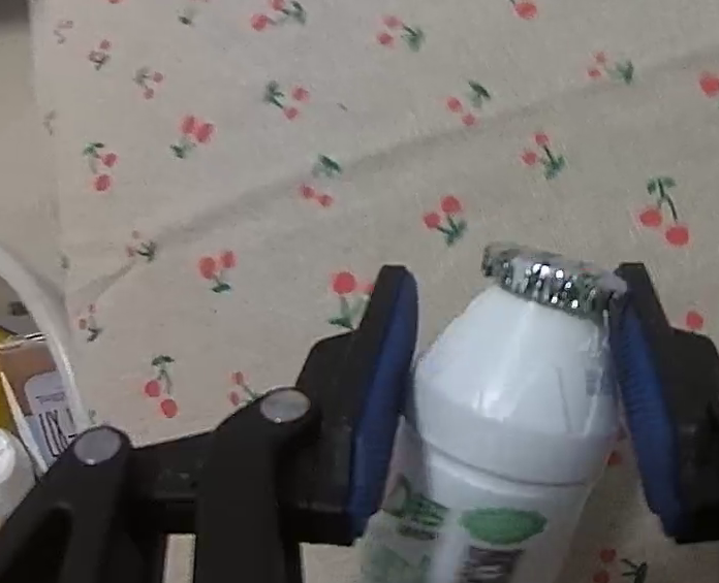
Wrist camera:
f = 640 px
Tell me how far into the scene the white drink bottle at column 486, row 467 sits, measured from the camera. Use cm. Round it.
9 cm from the camera.
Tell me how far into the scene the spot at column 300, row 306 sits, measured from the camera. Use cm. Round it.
18 cm from the camera.
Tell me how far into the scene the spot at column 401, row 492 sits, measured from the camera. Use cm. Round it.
10 cm from the camera.
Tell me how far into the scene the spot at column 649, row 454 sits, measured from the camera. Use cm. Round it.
8 cm from the camera.
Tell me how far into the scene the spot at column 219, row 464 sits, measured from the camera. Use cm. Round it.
8 cm from the camera.
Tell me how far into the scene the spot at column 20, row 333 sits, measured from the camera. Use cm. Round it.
26 cm from the camera.
